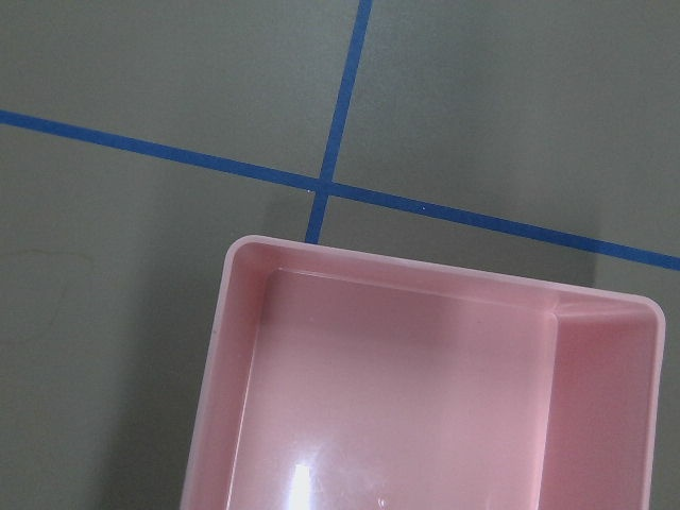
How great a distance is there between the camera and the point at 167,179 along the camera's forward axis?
373mm

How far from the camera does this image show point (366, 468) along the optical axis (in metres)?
0.348

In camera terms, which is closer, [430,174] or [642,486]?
[642,486]

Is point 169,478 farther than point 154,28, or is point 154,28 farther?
point 154,28

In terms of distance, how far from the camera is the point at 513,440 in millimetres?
358

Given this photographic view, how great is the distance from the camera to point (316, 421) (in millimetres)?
350

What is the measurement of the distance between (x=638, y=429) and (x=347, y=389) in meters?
0.180

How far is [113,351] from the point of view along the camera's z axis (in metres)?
0.359

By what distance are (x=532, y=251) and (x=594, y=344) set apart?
83 mm

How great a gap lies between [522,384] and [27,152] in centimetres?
41.0

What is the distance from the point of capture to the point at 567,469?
33.3cm

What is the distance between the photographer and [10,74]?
377mm

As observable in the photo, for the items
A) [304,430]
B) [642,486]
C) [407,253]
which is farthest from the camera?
[407,253]

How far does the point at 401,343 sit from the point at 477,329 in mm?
58

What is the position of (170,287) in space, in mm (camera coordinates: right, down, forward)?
(-127, 25, 365)

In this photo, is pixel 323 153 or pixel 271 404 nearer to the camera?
pixel 271 404

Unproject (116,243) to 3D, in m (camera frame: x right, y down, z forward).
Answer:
(-0.168, -0.007, 0.367)

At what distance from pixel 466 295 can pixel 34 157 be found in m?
0.341

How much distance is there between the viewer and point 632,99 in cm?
39.1

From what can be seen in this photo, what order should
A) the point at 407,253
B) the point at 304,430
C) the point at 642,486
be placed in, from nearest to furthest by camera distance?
the point at 642,486
the point at 304,430
the point at 407,253

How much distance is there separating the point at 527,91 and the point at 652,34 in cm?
11.7

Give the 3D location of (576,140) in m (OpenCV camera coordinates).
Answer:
(0.185, -0.089, 0.386)

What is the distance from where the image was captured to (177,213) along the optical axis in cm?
37.0
